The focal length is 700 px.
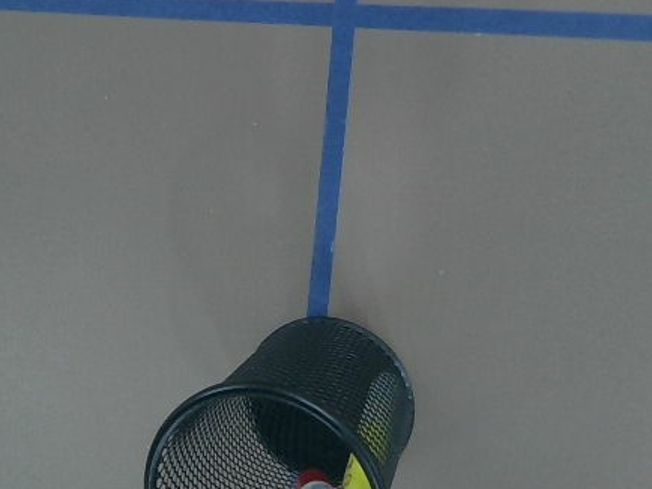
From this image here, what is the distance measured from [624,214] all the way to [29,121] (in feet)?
0.931

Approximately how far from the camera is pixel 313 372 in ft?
0.868

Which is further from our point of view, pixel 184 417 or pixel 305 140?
pixel 305 140

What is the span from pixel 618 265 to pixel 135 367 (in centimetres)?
23.4

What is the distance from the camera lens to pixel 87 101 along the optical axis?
0.338 metres

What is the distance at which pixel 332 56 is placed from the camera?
0.999 feet

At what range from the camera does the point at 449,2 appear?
28.8cm

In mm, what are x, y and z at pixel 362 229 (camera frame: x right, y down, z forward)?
(17, -7, 316)

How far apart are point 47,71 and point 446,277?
22.0cm

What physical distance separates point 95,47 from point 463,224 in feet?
0.640

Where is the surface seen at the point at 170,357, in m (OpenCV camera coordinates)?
(-0.079, 0.057, 0.353)

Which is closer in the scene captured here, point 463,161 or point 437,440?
point 463,161

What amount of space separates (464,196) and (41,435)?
0.861ft

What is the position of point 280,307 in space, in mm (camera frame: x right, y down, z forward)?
(-22, 30, 333)

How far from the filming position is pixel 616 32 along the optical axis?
275mm

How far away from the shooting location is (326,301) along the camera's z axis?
32.6 centimetres

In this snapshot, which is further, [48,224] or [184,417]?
[48,224]

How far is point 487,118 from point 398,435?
13.5 centimetres

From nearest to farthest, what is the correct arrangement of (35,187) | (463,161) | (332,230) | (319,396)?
(319,396)
(463,161)
(332,230)
(35,187)

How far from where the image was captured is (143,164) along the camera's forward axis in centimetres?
33.7

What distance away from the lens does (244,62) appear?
31.5 cm

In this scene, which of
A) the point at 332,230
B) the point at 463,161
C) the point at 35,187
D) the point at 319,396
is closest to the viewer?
the point at 319,396

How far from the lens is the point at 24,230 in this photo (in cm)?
36.1
